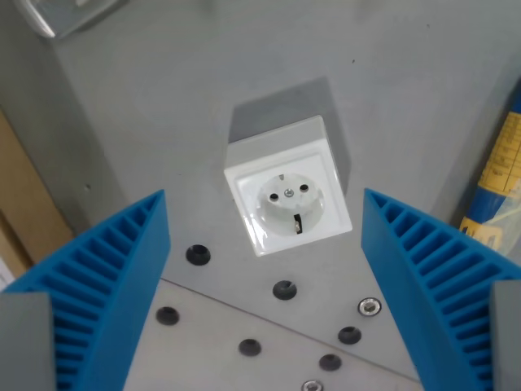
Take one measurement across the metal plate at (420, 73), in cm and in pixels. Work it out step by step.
True span ≈ 27.4 cm
Edge pixels: (55, 48), (464, 188)
Span in the image = √((464 − 55)² + (188 − 48)²) = 432 px
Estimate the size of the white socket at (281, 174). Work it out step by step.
True span ≈ 7.3 cm
Edge pixels: (269, 132), (301, 244)
Span in the image = √((301 − 269)² + (244 − 132)²) = 116 px
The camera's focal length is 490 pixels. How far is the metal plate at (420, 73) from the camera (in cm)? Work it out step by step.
Depth = focal length × true span / span in the image = 490 × 27.4 / 432 = 31.1 cm
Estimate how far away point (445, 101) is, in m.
0.31
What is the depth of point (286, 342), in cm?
39.1
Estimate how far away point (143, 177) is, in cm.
33.3
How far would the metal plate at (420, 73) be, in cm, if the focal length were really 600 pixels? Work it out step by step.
Depth = focal length × true span / span in the image = 600 × 27.4 / 432 = 38.1 cm
